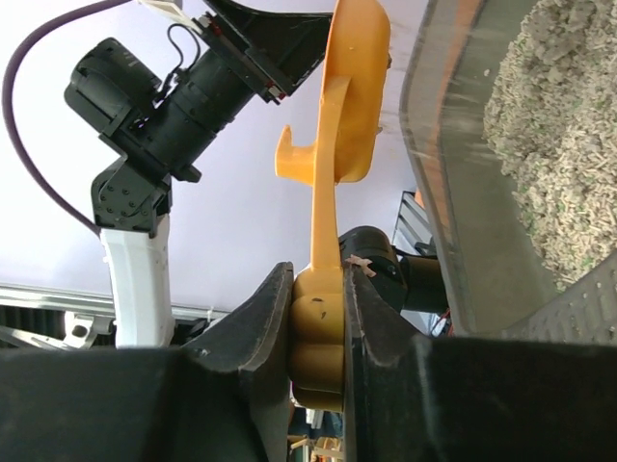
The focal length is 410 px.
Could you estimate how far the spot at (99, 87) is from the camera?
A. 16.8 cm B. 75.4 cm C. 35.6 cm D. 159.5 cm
C
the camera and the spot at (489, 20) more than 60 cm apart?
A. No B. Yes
A
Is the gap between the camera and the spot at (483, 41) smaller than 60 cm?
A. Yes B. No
A
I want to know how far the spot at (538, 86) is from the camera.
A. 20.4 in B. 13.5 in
B
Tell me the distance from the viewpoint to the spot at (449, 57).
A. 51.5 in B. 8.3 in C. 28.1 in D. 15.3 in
D
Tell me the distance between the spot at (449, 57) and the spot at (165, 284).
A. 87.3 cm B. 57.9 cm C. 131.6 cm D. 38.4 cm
D
